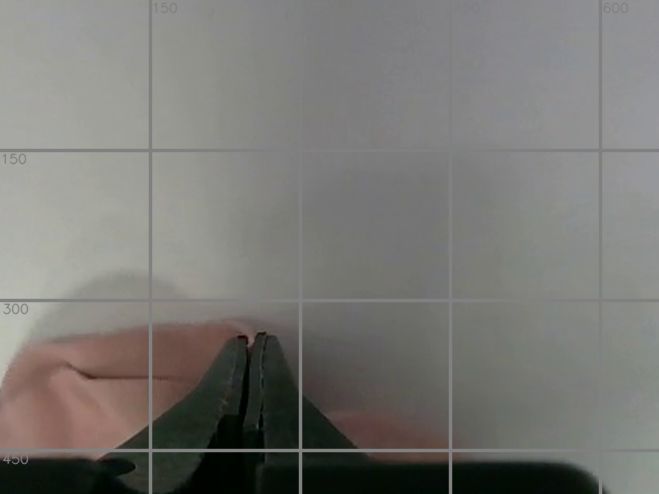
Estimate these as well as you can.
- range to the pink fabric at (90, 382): 17.4 centimeters
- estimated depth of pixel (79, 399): 17.7 centimeters
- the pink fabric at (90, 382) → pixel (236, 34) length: 10.7 centimeters
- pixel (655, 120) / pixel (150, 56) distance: 12.2 centimeters
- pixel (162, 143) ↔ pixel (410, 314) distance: 8.2 centimeters
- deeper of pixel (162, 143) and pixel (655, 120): Pixel (162, 143)
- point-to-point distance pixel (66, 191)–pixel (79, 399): 6.4 centimeters
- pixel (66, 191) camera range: 18.1 centimeters
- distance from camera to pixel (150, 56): 16.4 centimeters
